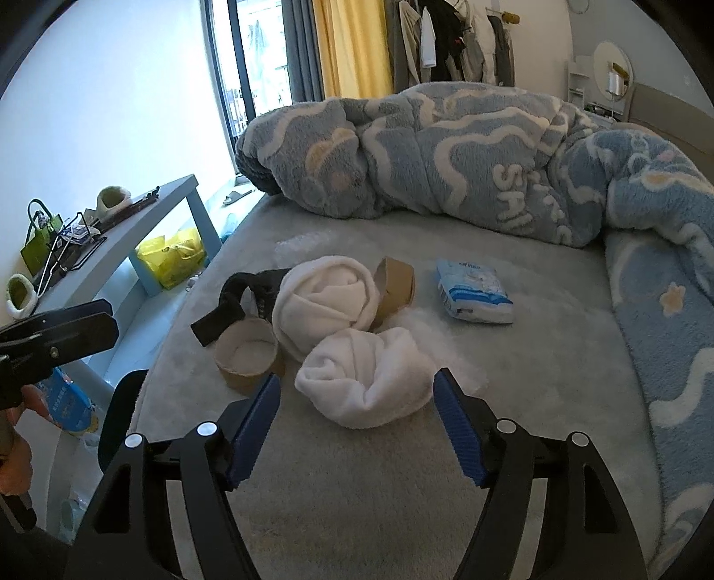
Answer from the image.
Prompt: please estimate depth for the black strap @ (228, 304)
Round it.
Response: Approximately 19 centimeters.

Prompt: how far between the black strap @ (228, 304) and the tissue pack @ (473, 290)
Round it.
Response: Approximately 18 centimeters.

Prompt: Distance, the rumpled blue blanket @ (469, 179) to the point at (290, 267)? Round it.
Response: Approximately 21 centimeters.

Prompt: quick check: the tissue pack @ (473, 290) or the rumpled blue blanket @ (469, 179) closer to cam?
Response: The tissue pack.

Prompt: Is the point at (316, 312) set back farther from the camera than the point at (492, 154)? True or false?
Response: False.

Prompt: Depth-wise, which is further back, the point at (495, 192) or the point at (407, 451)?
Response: The point at (495, 192).

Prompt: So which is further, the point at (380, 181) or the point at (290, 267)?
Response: The point at (380, 181).

